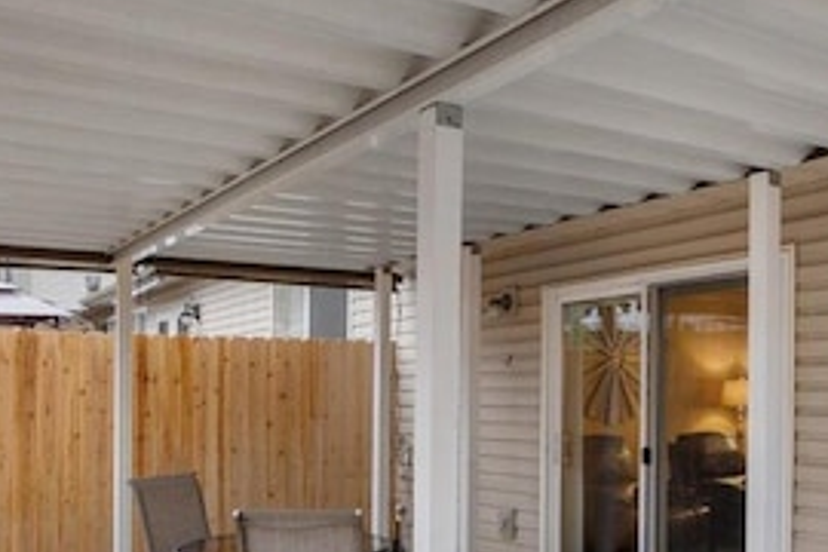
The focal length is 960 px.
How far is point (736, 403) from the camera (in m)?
5.125
